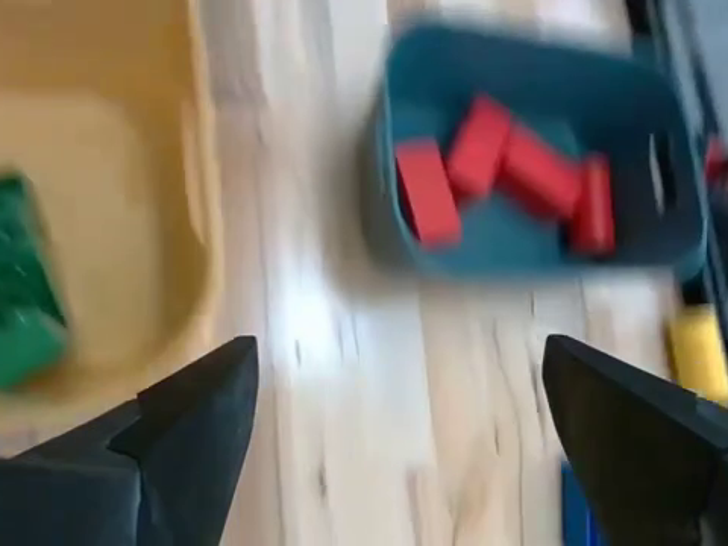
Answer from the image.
Q1. To close up the space between the gripper and the green block at (25, 346), which way should the gripper move sideways?
A1. left

Q2. So, is the yellow tray at (50, 88) currently right of my fingers? Reply YES or NO.
A2. NO

Q3. Moving 5 inches along the pointing direction, do the gripper's fingertips overshoot the yellow tray at (50, 88)? Reply YES or NO.
A3. NO

Q4. The yellow tray at (50, 88) remains still. In the picture, must the green block at (25, 346) travel down or up to get to it?
A4. up

